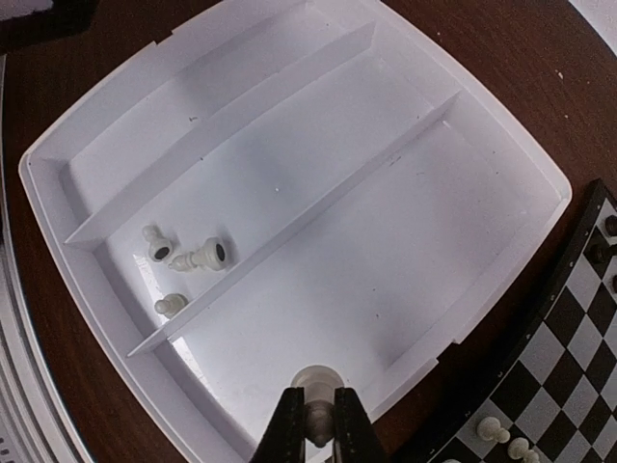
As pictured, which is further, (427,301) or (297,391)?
(427,301)

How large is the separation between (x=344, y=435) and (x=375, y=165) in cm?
16.0

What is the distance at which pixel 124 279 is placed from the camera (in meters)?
0.187

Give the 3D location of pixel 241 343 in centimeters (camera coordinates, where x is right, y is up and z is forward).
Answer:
(-4.2, -6.8, 18.2)

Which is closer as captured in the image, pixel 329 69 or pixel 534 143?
pixel 534 143

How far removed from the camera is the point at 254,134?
21.1 cm

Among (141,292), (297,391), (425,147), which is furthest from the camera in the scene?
(425,147)

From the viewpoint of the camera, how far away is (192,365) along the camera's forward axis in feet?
0.584

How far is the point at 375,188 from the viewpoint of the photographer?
8.06 inches

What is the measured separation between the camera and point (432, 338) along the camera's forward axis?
0.169m

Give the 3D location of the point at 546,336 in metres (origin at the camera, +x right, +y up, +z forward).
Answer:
(0.156, -0.072, 0.173)

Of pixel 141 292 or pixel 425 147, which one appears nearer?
pixel 141 292

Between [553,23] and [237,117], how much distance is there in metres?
0.386

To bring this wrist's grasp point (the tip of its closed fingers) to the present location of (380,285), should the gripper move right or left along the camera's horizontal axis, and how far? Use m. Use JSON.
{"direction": "right", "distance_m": 0.039}

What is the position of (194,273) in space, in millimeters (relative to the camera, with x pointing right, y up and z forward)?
(-73, -27, 190)

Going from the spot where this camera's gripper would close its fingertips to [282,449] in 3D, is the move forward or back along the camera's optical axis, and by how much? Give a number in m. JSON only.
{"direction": "back", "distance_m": 0.031}

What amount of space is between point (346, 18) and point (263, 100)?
0.107m

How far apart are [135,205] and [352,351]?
0.164 meters

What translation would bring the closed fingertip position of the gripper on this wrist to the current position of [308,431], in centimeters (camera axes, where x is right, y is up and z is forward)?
(-0.3, -0.1, -1.3)

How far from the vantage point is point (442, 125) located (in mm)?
216

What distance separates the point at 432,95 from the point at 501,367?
19.2 centimetres

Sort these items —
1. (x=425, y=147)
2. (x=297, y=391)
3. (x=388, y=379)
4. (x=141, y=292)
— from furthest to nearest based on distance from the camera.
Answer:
(x=425, y=147) → (x=141, y=292) → (x=388, y=379) → (x=297, y=391)

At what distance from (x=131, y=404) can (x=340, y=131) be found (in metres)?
0.232

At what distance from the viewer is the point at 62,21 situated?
65 mm

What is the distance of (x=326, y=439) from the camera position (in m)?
0.078

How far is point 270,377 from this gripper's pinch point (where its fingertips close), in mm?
96

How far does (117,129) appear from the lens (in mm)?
211
